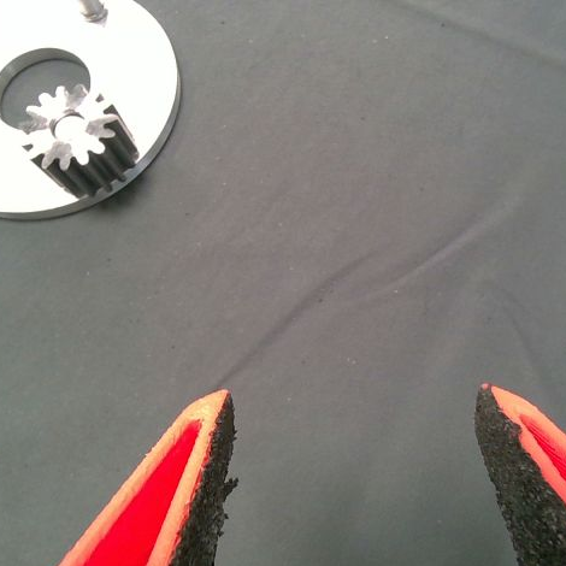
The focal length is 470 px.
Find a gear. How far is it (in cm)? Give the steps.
Position in the image: (78, 137)
Edges: (40, 105), (124, 178)
Apparent span = sqrt((124 - 40)^2 + (178 - 105)^2) = 111 px
Real span ≈ 4.5 cm
Depth = focal length * real span / apparent span = 470 * 4.5 / 111 = 19.1 cm
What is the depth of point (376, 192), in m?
0.214
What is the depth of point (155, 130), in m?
0.218
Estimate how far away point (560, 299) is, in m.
0.200
